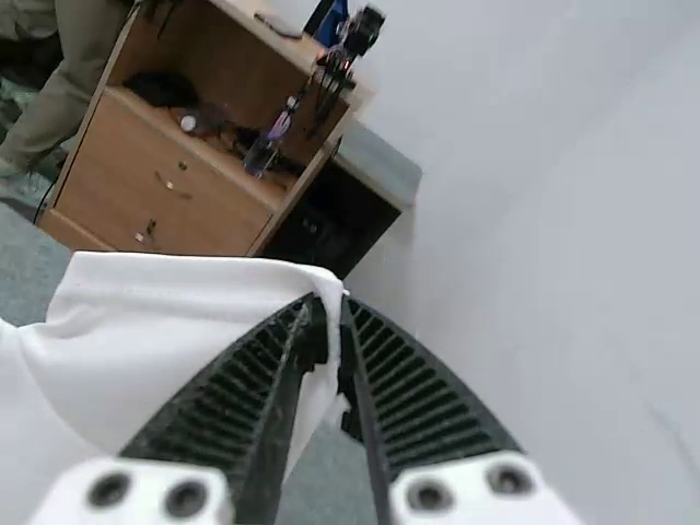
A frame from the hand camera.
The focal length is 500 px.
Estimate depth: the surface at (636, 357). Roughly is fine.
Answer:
Roughly 30 in from the viewpoint.
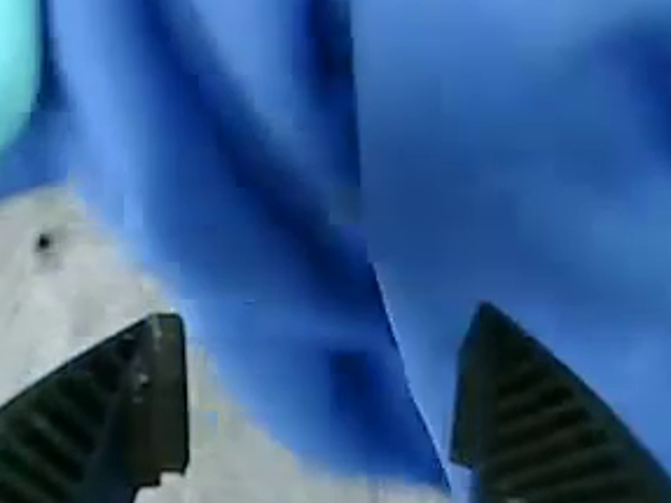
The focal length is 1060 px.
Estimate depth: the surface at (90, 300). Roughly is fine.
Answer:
Roughly 6 in from the viewpoint.
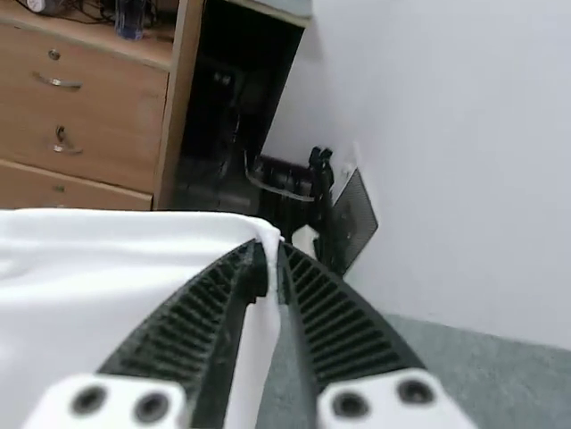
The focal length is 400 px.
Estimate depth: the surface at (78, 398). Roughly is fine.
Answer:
Roughly 3 in from the viewpoint.
